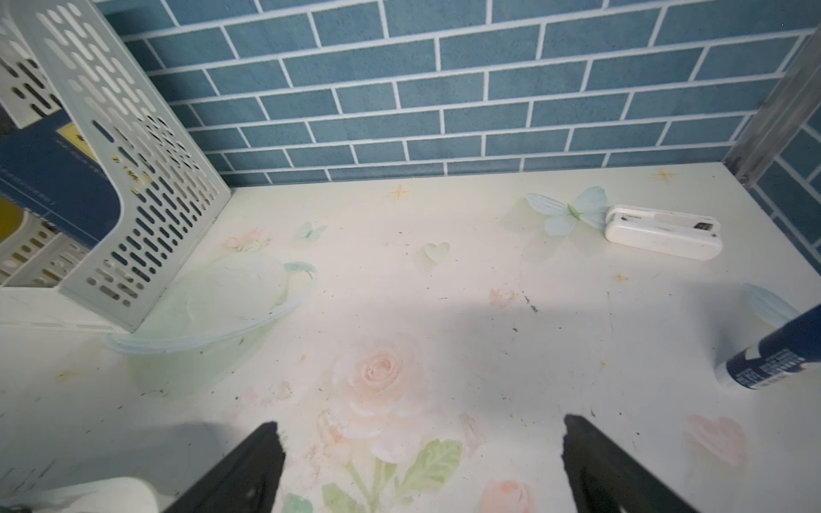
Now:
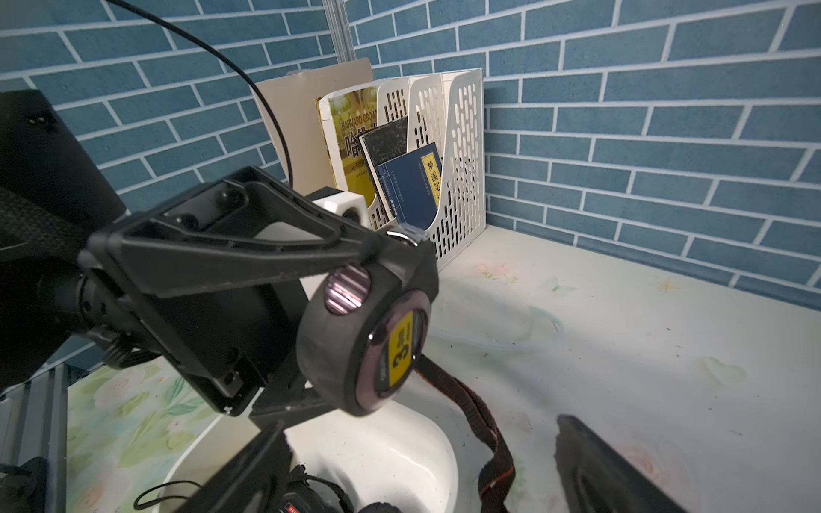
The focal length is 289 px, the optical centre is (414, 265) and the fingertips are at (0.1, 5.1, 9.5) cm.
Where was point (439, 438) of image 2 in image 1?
[136, 494]
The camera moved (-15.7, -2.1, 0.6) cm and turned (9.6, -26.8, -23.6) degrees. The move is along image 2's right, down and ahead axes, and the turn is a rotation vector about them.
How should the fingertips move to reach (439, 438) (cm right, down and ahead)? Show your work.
Match in image 1: (136, 494)
Lens distortion: small
With the camera's turn undone = (136, 494) rotated by (-9.6, 26.8, 23.6) degrees = (253, 408)
Parallax in x = 253 - 439 = -186 px
Pixels from centre = 253 - 414 = -161 px
Depth = (focal length * move right - pixels from centre * move ahead) / parallax = (289 * (-15.7) - (-161) * 0.6) / (-186) = (-4537.3 - (-96.6)) / (-186) = -4440.7 / (-186) = 23.9 cm
Right of the camera ≈ 2.0 cm
Down from the camera ≈ 13.3 cm
Offset = (right, down, depth) - fingertips = (2.0, 13.3, 23.9) - (0.1, 5.1, 9.5) = (1.9, 8.2, 14.4) cm
If I closed now, would that point be between the fingertips? no
